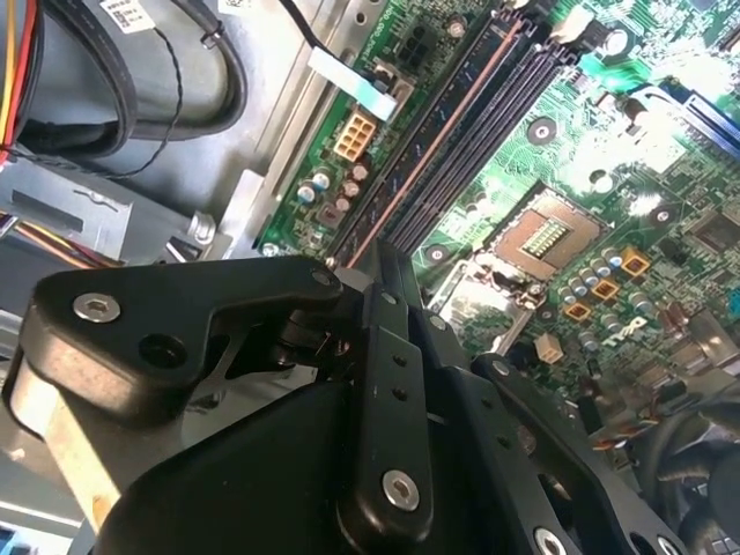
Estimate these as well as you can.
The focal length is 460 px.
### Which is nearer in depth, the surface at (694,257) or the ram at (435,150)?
the ram at (435,150)

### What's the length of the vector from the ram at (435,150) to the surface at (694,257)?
0.145 m

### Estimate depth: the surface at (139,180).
0.227 m

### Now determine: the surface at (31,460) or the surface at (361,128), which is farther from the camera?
the surface at (361,128)

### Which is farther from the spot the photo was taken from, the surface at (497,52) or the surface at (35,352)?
the surface at (497,52)

